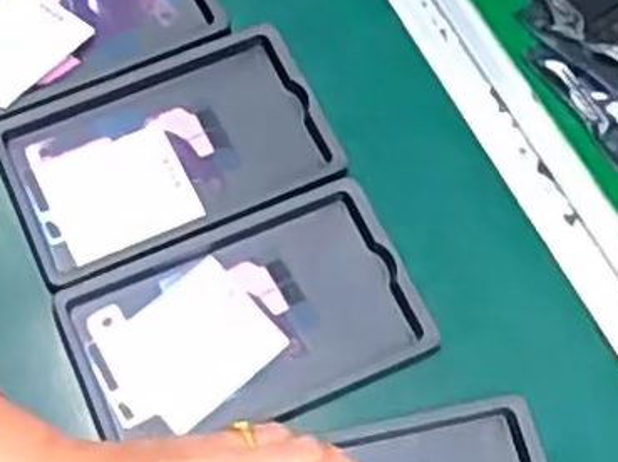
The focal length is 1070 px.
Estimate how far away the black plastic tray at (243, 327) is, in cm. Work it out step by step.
Endpoints: (81, 388), (401, 259)
Real size ~ 16.2 cm
Apparent size = sqrt((401 - 81)**2 + (388 - 259)**2) = 345 px
Distance from the camera = focal length * real size / apparent size = 1070 * 16.2 / 345 = 50.2 cm
